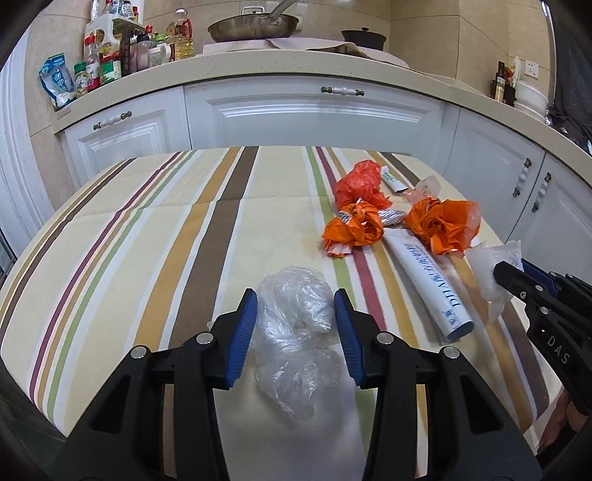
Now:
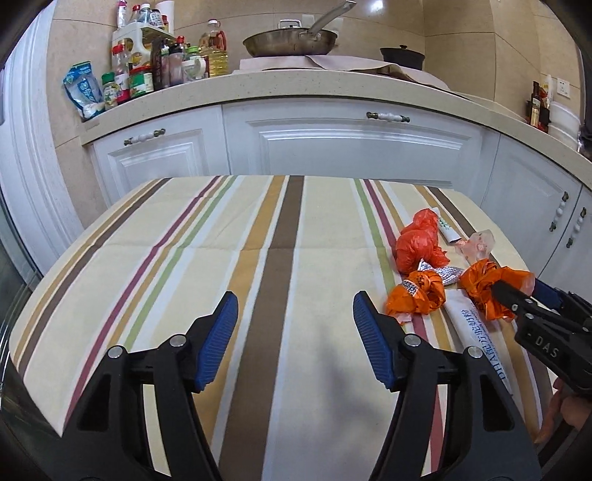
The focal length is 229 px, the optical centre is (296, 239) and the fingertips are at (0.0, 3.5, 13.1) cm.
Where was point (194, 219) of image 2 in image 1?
[155, 186]
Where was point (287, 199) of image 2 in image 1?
[240, 163]
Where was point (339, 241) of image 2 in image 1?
[284, 191]
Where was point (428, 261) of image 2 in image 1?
[369, 204]
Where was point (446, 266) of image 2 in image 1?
[388, 208]
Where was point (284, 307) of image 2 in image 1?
[226, 246]
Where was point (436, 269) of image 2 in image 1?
[377, 210]
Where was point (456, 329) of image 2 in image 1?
[400, 262]
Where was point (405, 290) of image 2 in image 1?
[339, 219]
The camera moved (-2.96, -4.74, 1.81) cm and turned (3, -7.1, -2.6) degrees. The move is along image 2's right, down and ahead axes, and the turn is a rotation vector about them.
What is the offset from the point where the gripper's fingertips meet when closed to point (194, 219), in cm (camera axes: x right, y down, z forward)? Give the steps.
In image 1: (155, 186)
Lens distortion: too large to triangulate
Depth ≈ 32.7 cm
Right of the camera ≈ -15.7 cm
Down from the camera ≈ -3.1 cm
Offset = (right, down, depth) - fingertips = (-15.7, -3.1, 32.7) - (0.0, 3.5, 13.1) = (-15.7, -6.6, 19.6) cm
Between the fingers? no
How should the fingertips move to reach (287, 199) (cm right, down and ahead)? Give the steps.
In image 1: (240, 163)
Lens distortion: too large to triangulate
Depth ≈ 36.6 cm
Right of the camera = (x - centre x) · depth / focal length = (287 - 296) · 36.6 / 229 = -1.4 cm
Down from the camera = (y - centre y) · depth / focal length = (199 - 239) · 36.6 / 229 = -6.4 cm
Offset = (right, down, depth) - fingertips = (-1.4, -6.4, 36.6) - (0.0, 3.5, 13.1) = (-1.4, -9.9, 23.5) cm
Between the fingers? no
